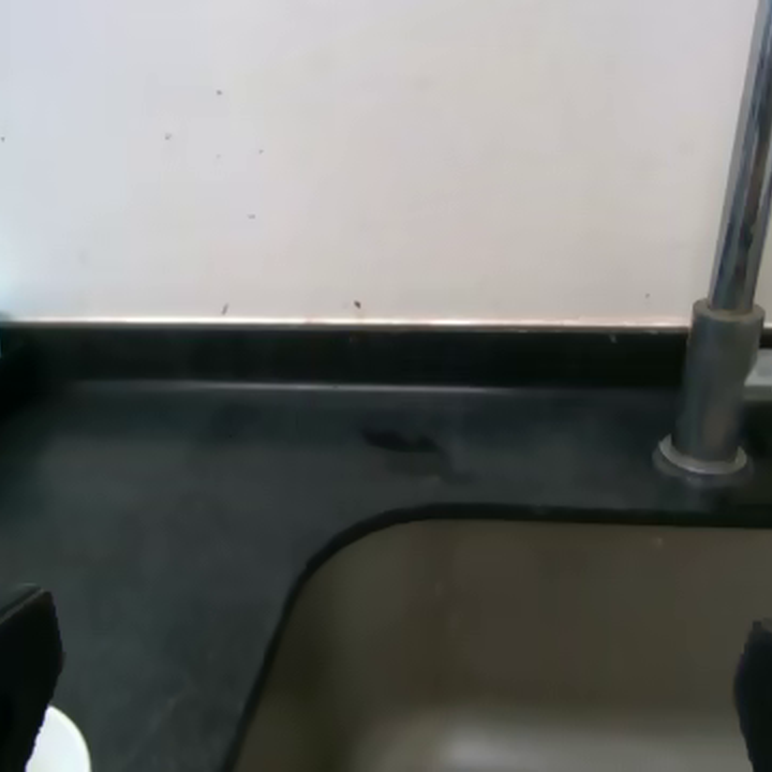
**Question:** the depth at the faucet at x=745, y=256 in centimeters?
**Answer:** 39.1cm

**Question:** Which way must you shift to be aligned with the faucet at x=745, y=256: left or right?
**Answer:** right

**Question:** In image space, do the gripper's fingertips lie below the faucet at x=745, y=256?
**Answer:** yes

